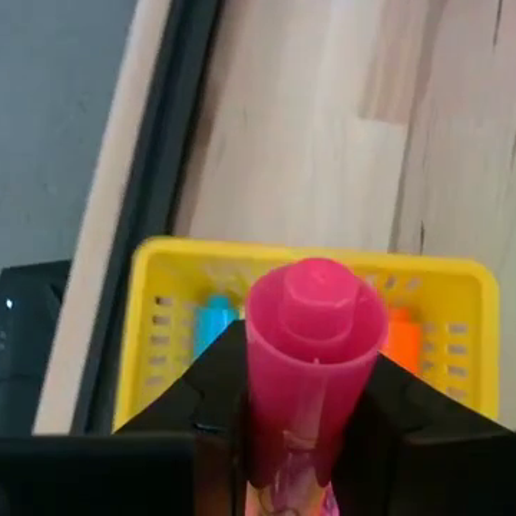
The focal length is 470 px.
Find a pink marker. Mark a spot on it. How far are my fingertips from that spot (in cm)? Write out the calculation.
Where the fingertips would meet: at (285, 343), depth ~ 11.0 cm
Pink marker: at (317, 328), depth ~ 6.1 cm
Forward = object depth - fingertip depth = 6.1 - 11.0 = -4.9 cm
Right of the fingertips ~ 0.0 cm
Down from the fingertips ~ -1.0 cm
Distance = sqrt(forward**2 + right**2 + down**2) = sqrt((-4.9)**2 + 0.0**2 + (-1.0)**2) = 5.0 cm
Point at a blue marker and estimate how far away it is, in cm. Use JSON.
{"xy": [215, 314], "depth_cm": 18.9}
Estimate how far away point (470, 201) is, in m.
0.20
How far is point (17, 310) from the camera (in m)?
0.59
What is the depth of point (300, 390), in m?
0.06
